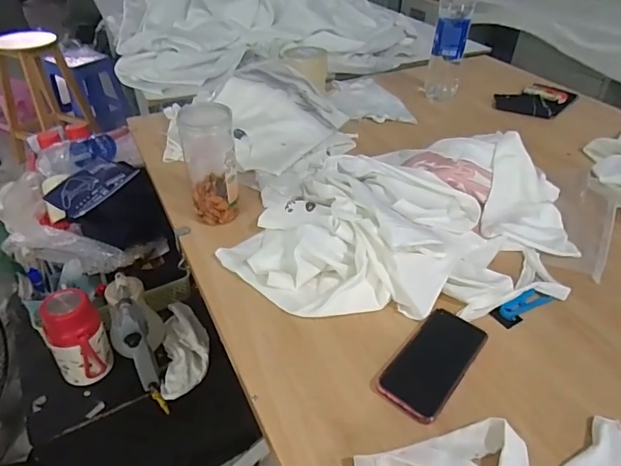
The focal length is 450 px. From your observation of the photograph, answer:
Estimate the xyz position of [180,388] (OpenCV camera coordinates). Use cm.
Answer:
(-26.7, 32.0, 91.9)

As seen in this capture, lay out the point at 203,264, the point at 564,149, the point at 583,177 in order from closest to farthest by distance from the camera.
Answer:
the point at 203,264 → the point at 583,177 → the point at 564,149

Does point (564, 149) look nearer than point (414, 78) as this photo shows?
Yes

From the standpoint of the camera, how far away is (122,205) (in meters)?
1.061

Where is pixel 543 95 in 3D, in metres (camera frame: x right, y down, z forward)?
(0.643, -0.378, 1.230)

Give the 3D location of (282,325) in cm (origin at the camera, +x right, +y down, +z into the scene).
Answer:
(-3.9, 12.7, 61.6)

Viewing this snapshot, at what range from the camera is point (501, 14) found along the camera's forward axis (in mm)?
2320

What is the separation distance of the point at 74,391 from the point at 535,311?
0.861 metres

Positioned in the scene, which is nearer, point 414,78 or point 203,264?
point 203,264

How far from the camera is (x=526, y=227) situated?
2.463ft

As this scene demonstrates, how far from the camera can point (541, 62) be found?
7.478ft

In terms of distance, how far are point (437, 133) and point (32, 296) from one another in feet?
3.175

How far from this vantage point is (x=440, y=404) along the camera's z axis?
507 millimetres

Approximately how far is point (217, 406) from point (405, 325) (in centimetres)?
79.9

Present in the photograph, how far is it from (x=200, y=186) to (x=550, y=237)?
59.4cm

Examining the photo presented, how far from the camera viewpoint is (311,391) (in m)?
0.538

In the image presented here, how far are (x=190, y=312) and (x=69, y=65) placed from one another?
1824 mm

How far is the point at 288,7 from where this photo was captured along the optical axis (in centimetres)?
136.8

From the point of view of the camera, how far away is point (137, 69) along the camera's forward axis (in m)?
1.323

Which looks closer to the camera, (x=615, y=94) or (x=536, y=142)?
(x=536, y=142)

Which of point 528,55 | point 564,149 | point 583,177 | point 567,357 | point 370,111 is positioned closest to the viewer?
point 567,357

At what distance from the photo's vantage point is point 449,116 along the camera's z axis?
117.1 cm

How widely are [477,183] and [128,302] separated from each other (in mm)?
683
